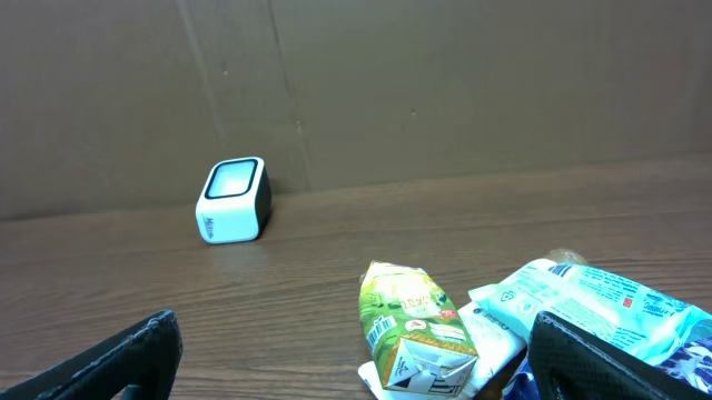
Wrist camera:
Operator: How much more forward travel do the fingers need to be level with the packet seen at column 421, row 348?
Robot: about 9.7 centimeters
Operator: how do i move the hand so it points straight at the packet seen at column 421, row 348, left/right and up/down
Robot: right: 4.3 centimeters / down: 11.0 centimeters
